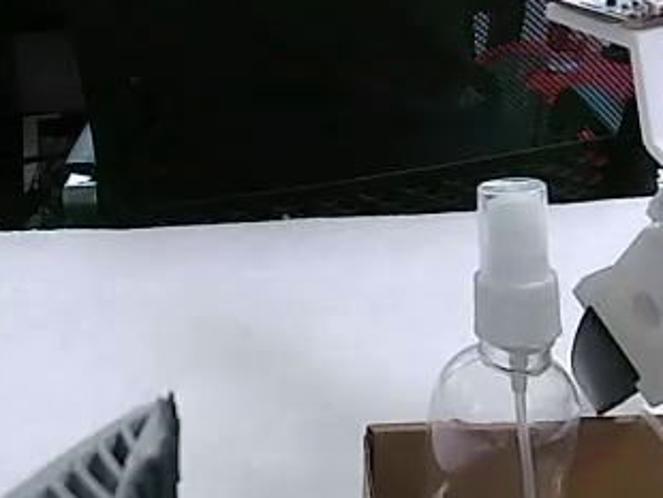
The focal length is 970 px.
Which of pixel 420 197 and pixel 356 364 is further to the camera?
pixel 420 197

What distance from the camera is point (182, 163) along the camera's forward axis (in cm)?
66.8

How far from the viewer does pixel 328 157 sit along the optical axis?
67.8 cm

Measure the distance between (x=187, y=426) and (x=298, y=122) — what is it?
1.029ft

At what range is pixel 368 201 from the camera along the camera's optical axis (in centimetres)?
70.1

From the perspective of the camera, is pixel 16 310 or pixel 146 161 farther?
pixel 146 161

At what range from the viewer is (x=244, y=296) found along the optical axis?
461 mm

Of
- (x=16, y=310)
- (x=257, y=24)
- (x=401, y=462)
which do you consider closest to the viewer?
(x=401, y=462)

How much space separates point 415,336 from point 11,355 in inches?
7.07

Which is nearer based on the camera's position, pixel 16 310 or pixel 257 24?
pixel 16 310

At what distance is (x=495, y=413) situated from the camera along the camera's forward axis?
0.25m

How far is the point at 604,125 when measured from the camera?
699mm

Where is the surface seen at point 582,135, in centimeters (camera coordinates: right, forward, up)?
(17.5, 70.1, 8.0)

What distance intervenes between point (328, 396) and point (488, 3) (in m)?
0.32

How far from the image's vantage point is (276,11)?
23.76 inches

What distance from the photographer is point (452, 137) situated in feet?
2.25

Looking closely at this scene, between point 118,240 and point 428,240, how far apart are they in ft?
0.52

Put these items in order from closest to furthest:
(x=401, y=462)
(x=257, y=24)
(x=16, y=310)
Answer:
(x=401, y=462)
(x=16, y=310)
(x=257, y=24)

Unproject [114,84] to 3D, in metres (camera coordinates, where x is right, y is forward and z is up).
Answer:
(-0.141, 0.618, 0.107)

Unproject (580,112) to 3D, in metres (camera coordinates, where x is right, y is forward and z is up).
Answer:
(0.171, 0.690, 0.095)

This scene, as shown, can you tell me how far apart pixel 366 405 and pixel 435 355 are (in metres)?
0.04

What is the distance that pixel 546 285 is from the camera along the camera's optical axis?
236mm

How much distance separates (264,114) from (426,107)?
0.363 feet
